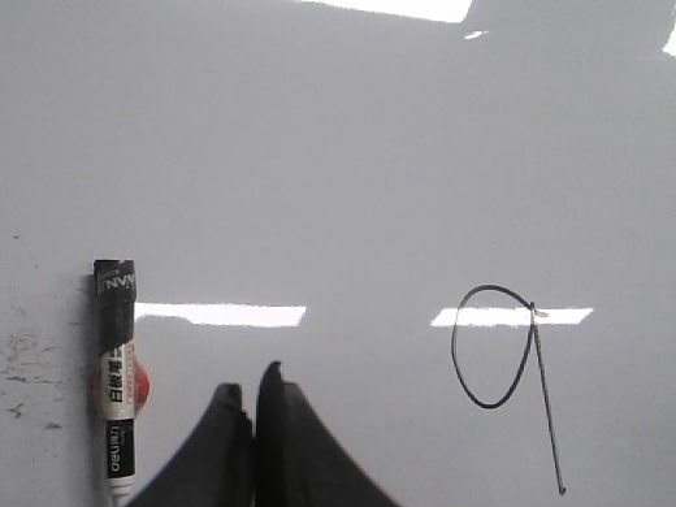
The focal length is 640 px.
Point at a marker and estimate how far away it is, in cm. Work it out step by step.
Pixel: (113, 276)
Opposite edges: (97, 385), (135, 384)
Size in the image = √((135 − 97)² + (385 − 384)²) = 38 px
Actual size ≈ 1.9 cm
Distance from the camera = focal length × actual size ÷ size in the image = 640 × 1.9 ÷ 38 = 32.0 cm
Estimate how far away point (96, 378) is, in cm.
33.2
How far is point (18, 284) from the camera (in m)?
0.34
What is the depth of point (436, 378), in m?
0.41
